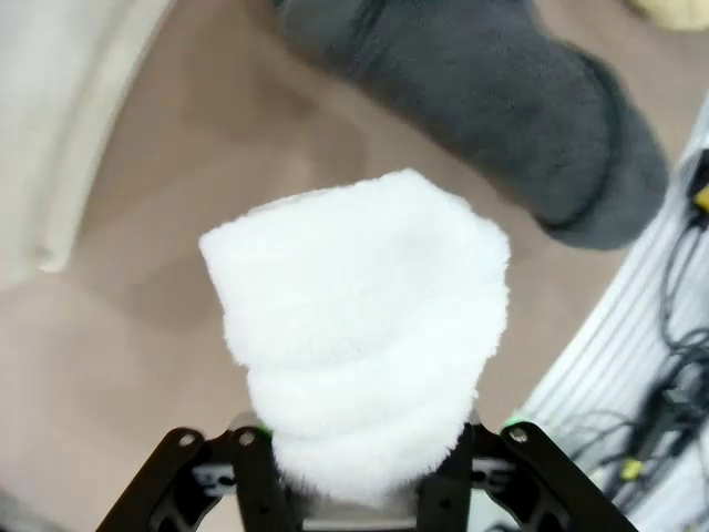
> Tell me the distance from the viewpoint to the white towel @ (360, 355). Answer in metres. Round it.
0.09
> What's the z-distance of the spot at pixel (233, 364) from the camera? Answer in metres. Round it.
0.23
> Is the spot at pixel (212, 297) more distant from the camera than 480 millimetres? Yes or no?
No.
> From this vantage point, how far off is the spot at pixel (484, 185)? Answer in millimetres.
208
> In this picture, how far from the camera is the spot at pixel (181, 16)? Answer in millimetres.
162
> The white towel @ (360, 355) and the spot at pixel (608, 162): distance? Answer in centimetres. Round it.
13
